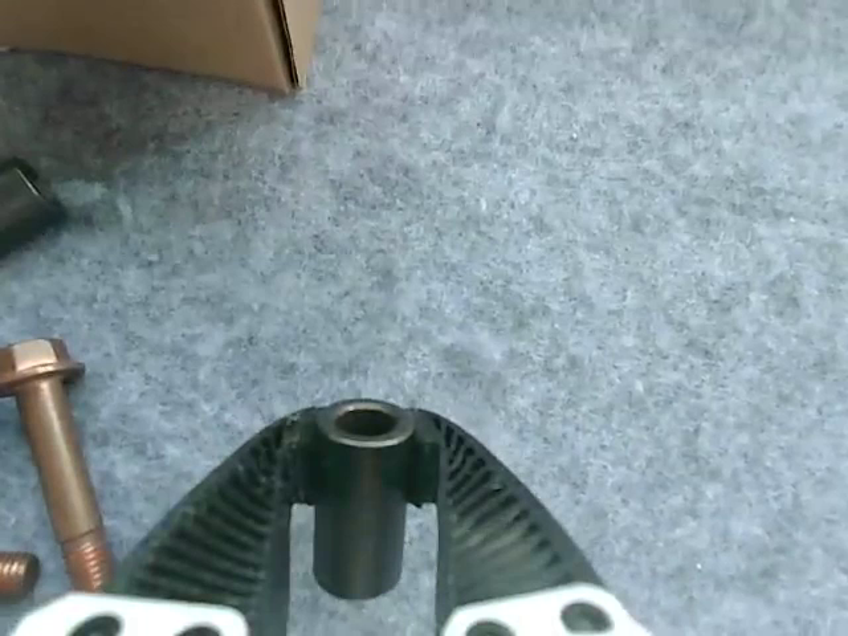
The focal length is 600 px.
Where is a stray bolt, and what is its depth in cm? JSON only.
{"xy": [47, 449], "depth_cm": 13.1}
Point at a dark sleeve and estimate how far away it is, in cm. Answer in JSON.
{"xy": [355, 529], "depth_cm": 10.9}
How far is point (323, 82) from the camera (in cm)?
16.7
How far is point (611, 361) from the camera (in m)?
0.15
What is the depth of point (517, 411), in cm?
15.1
